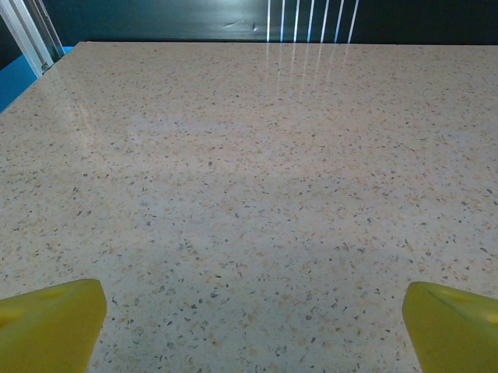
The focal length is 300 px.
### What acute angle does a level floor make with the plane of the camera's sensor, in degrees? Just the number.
43

